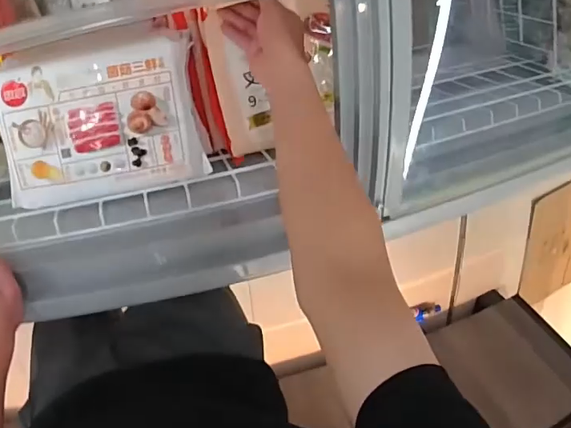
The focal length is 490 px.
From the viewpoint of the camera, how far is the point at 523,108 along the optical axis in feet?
2.246

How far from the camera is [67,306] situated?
0.523 metres

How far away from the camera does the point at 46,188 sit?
539mm

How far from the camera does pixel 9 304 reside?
45.5 cm

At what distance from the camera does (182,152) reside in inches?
22.76

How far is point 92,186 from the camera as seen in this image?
555mm

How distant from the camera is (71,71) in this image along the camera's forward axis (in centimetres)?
49.7

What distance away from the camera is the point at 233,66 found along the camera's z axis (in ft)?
1.970
